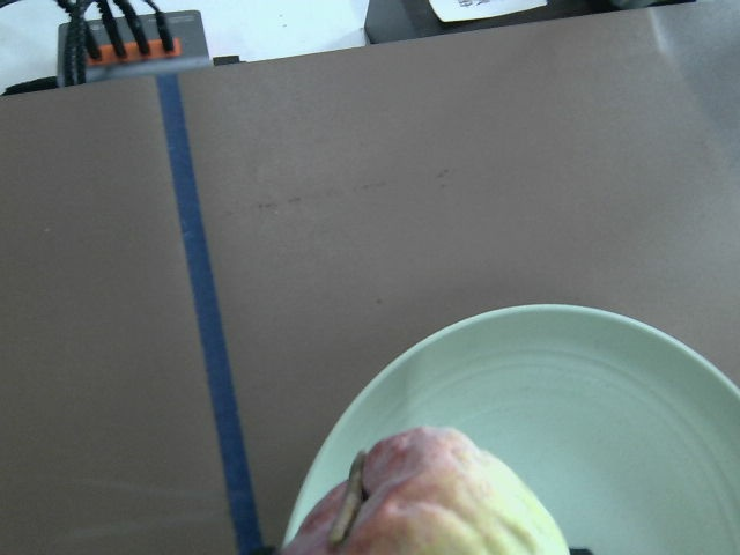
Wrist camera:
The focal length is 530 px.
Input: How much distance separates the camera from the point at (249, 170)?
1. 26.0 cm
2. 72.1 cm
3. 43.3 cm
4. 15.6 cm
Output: 1.
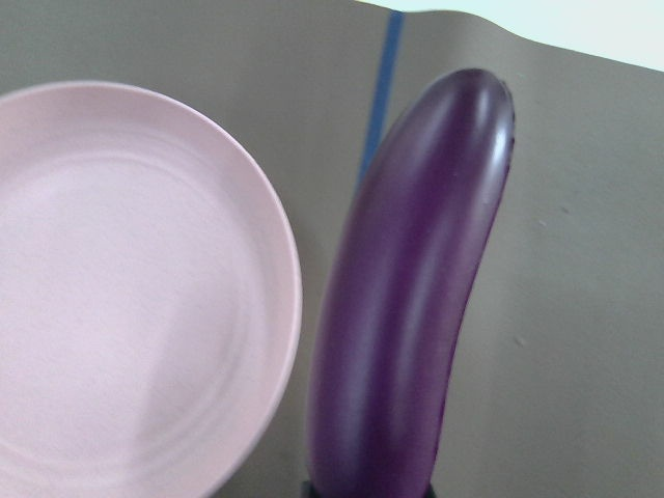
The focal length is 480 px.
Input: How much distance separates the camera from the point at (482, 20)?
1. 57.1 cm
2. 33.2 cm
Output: 2.
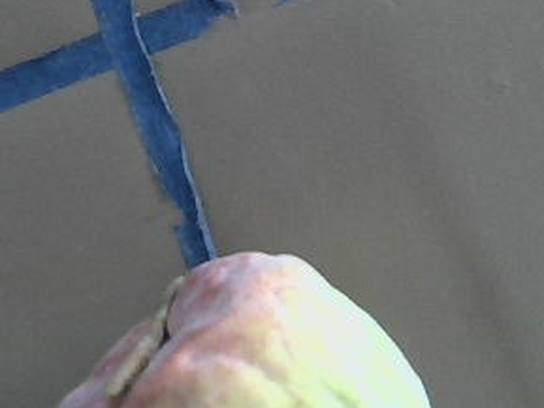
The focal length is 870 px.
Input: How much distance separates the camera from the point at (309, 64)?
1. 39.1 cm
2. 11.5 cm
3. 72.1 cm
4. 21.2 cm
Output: 4.
